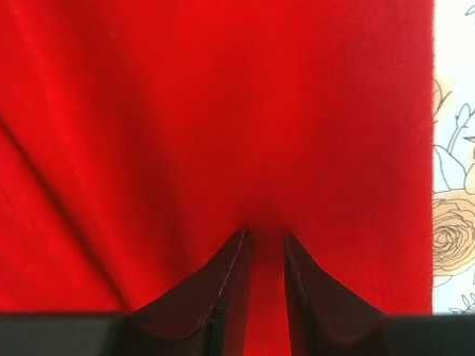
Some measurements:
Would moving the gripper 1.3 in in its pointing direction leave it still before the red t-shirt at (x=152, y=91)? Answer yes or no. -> No.
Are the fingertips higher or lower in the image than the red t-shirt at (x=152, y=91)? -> Lower.
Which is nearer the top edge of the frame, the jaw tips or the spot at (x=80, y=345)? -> The jaw tips.
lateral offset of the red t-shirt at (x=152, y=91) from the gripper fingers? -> Left: 1.3 in.
